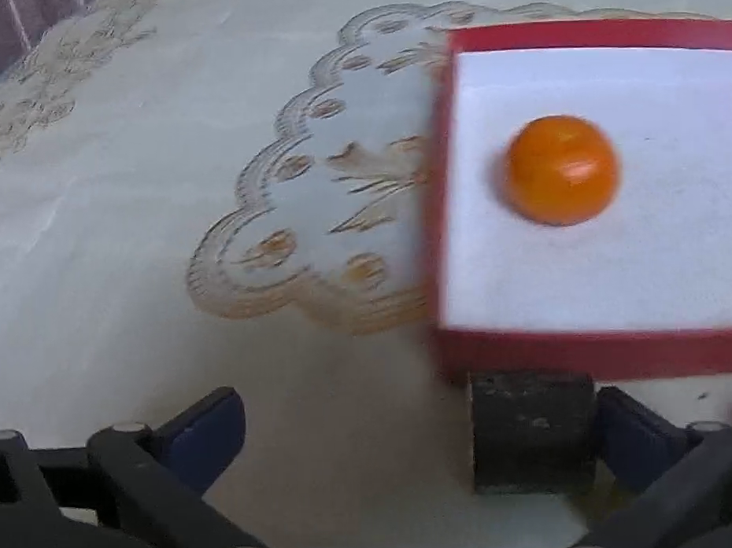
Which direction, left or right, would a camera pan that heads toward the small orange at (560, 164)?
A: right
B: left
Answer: A
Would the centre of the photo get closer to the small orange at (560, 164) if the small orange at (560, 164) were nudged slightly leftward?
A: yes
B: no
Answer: A
